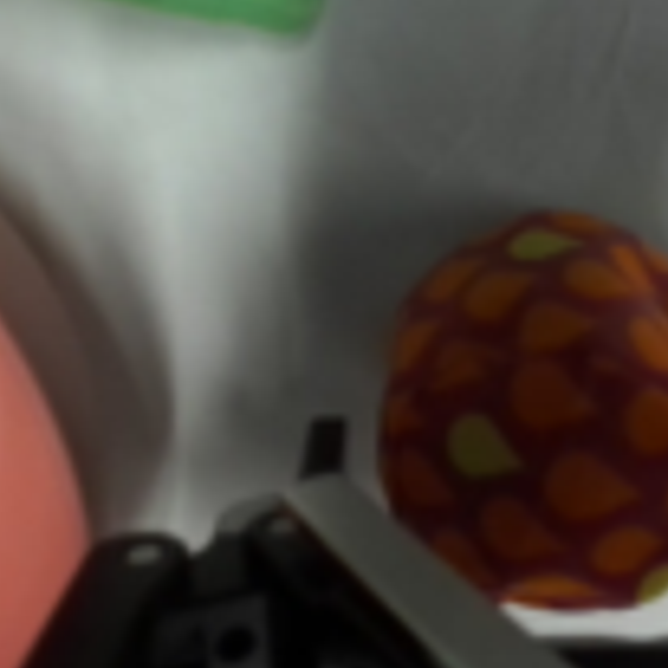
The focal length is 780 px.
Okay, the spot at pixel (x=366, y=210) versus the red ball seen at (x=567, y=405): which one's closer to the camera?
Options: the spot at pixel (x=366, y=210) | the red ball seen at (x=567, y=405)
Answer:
the red ball seen at (x=567, y=405)
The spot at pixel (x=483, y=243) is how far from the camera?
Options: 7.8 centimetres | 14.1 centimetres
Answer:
14.1 centimetres
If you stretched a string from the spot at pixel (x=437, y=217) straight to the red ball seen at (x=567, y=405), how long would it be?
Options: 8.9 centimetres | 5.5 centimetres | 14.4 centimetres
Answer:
5.5 centimetres
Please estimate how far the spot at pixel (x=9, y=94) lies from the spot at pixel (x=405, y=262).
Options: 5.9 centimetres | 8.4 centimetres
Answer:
8.4 centimetres
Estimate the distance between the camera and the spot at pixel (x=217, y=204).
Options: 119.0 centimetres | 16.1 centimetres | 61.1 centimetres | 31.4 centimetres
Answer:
16.1 centimetres
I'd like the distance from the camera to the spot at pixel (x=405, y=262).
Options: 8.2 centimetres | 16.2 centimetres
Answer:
16.2 centimetres
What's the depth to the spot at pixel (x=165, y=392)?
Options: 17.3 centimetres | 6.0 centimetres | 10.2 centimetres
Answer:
17.3 centimetres
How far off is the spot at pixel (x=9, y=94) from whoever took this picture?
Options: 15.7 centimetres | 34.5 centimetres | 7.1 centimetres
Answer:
15.7 centimetres
